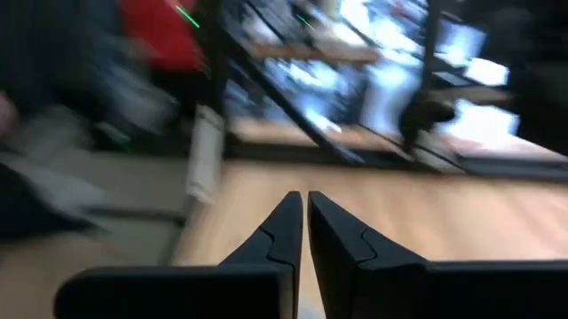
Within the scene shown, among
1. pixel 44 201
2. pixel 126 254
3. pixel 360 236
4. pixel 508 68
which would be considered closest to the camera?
pixel 360 236

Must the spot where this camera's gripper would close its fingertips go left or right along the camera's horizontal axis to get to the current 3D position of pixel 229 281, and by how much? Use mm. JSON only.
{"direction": "left", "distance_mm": 17}

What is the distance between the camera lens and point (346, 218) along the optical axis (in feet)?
0.267

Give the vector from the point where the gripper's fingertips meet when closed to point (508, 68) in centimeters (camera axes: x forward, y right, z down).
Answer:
(11.9, 16.9, -8.9)

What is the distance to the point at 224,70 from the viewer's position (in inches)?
18.05

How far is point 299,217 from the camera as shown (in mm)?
83

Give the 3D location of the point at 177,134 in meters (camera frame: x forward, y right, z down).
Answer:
(0.579, -0.210, -0.046)

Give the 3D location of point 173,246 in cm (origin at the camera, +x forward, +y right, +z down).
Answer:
(37.8, -14.3, 11.7)

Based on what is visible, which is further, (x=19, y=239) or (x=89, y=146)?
(x=89, y=146)

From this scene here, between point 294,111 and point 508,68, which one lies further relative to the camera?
point 294,111

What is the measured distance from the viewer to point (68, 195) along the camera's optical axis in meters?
0.451

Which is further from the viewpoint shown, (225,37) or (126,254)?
(225,37)

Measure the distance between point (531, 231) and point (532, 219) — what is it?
0.033 metres

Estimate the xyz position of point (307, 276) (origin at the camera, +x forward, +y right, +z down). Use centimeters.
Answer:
(35.3, 3.0, 14.5)

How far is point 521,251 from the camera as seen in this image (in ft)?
1.312

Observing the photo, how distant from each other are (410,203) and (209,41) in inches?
16.08

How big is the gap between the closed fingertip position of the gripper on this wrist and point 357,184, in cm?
42.0

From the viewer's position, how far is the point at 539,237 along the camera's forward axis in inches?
16.69

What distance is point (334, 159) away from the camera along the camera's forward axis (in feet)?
1.771

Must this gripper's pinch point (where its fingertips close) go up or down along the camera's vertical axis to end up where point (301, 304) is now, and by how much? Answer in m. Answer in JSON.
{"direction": "down", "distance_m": 0.146}

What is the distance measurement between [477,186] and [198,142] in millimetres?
500

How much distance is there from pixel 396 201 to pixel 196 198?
32.4 centimetres

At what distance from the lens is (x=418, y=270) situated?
4.0cm

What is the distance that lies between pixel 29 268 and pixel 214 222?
220mm

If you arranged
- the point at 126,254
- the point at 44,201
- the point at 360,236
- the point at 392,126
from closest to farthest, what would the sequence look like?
1. the point at 360,236
2. the point at 126,254
3. the point at 44,201
4. the point at 392,126

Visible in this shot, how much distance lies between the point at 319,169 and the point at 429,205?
19.6cm

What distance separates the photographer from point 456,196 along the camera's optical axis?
1.619 ft
